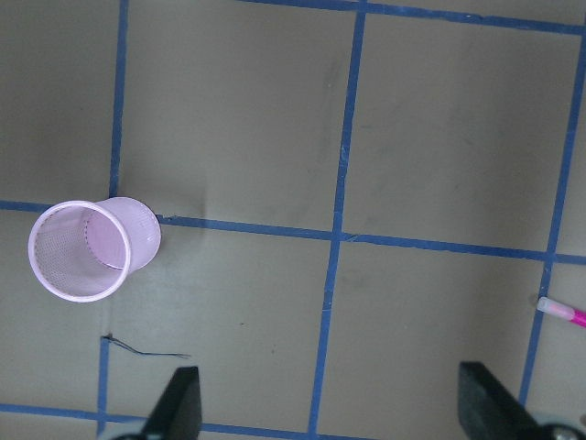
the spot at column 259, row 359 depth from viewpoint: 19.1 in
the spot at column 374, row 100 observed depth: 17.6 in
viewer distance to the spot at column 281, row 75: 17.5 in
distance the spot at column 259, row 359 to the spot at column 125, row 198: 9.2 in
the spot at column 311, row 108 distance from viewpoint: 17.7 in
